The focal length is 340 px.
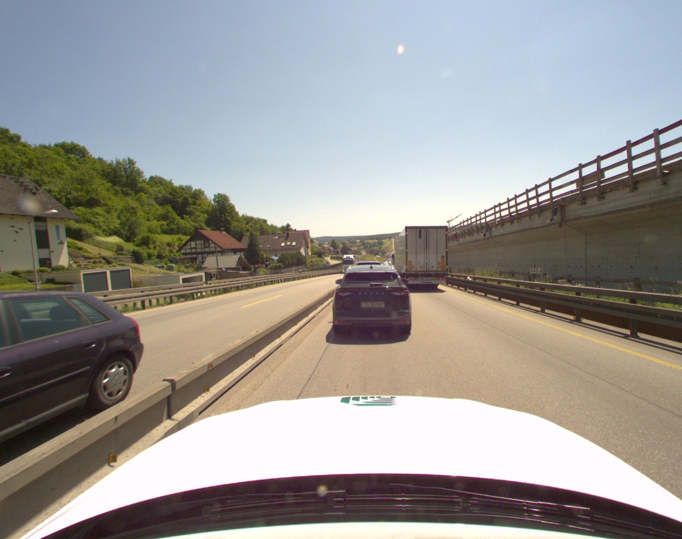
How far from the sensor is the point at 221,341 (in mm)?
7728

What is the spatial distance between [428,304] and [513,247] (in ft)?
44.0

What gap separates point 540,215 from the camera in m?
16.9

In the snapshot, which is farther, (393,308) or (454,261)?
(454,261)

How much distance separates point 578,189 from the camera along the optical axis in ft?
45.2

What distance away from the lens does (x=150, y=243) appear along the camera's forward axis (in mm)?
68740

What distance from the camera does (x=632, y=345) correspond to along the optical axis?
607 cm

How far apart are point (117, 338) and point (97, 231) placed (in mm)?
72345

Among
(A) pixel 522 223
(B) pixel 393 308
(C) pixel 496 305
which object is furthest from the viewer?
(A) pixel 522 223

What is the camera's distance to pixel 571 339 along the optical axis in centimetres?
669

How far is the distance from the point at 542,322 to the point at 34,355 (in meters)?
10.0

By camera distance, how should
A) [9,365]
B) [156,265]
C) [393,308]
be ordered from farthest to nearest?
[156,265] > [393,308] > [9,365]

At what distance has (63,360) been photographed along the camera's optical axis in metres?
3.47

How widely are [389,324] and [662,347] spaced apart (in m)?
5.04

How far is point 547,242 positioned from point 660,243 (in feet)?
25.1

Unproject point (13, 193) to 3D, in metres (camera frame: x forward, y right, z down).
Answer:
(38.02, -34.08, -7.92)

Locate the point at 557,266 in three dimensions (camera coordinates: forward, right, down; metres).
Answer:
(17.70, 11.82, -0.16)

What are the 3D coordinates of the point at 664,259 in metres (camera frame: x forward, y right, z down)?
(10.94, 11.16, -0.33)

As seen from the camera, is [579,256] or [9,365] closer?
[9,365]

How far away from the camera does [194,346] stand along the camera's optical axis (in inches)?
286

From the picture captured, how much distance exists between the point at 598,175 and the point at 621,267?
378cm

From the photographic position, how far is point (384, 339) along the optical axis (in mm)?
7162

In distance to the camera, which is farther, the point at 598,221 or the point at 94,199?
the point at 94,199
